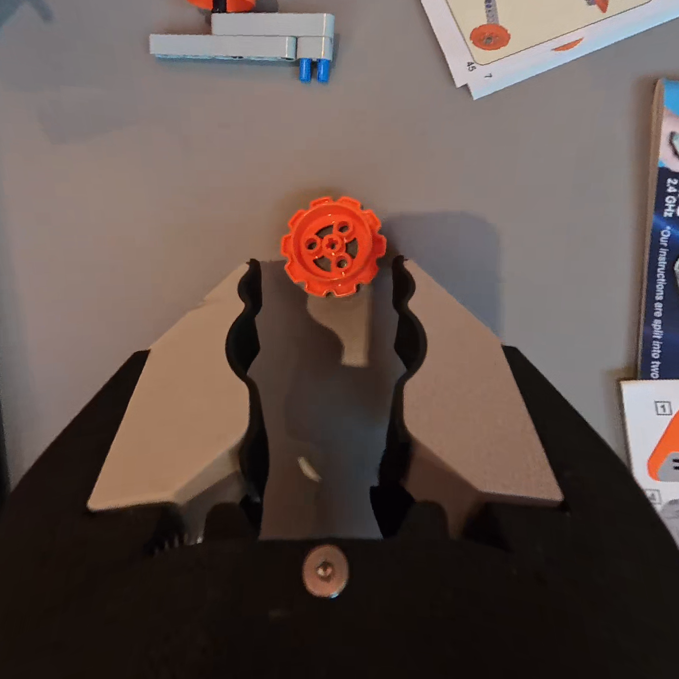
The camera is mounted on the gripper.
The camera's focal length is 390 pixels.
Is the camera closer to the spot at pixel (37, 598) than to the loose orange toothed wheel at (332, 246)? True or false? True
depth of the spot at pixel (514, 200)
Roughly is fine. Its depth is about 15 centimetres.
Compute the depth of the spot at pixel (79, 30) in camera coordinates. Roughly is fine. Close to 18 centimetres.
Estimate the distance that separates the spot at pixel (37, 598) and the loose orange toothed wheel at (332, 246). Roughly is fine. Looks like 12 centimetres.
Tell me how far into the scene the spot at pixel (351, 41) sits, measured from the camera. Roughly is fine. That's 16 centimetres.
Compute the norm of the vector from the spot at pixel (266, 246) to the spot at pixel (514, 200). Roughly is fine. 10 centimetres or so.
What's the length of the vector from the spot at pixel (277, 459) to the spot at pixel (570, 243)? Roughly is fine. About 14 centimetres.
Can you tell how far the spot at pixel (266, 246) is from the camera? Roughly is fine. Maybe 16 centimetres.
